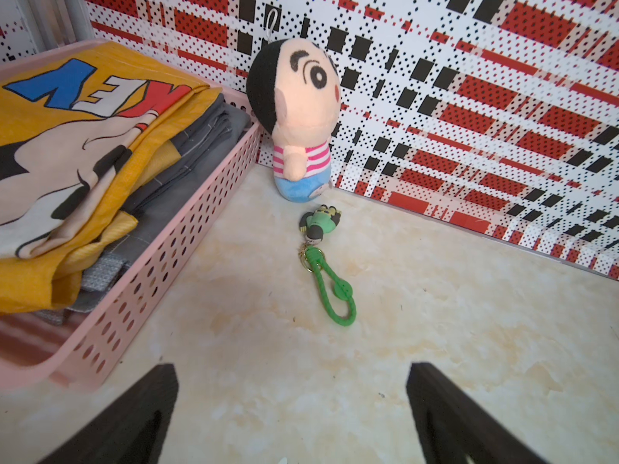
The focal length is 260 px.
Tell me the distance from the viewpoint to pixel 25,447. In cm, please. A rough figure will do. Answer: 16 cm
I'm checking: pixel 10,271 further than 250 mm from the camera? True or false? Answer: false
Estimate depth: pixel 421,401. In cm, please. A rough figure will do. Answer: 9 cm
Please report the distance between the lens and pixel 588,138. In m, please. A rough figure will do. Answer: 0.37 m
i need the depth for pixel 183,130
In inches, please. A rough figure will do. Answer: 10 in
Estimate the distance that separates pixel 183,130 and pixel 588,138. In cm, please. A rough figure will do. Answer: 51 cm
